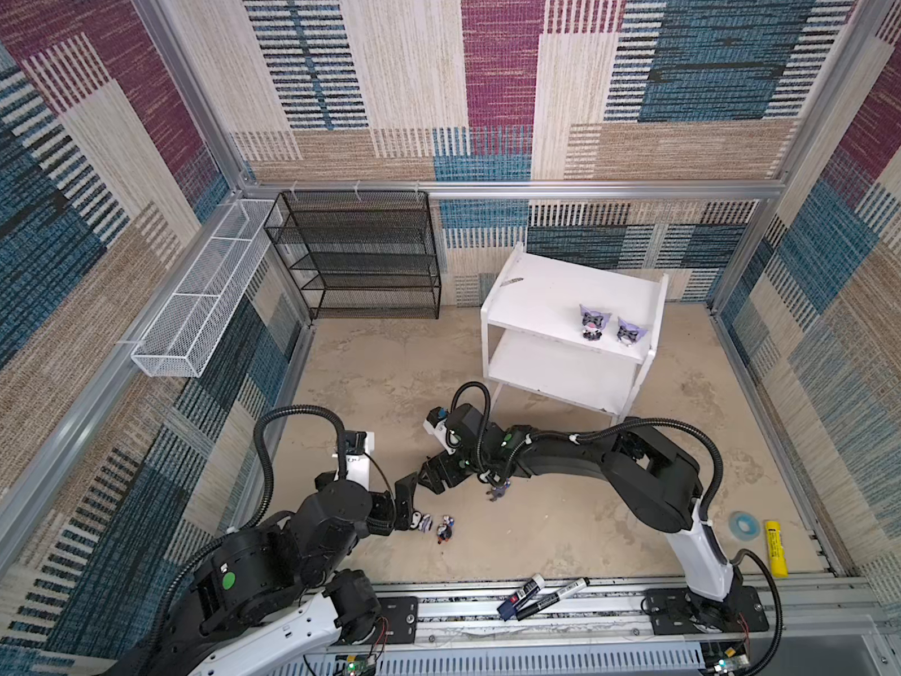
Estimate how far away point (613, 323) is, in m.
0.694
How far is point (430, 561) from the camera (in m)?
0.815
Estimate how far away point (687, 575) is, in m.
0.644
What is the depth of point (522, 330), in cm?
74.0
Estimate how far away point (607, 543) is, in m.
0.835
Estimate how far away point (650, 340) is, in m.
0.686
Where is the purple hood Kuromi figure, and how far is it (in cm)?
(627, 334), 68.0 cm
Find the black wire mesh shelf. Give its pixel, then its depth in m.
(354, 261), 1.140 m
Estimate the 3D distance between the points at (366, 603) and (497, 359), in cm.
49.5
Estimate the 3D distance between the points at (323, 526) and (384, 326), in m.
0.810
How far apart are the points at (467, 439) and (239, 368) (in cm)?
57.1
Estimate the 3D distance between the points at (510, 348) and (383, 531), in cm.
46.8
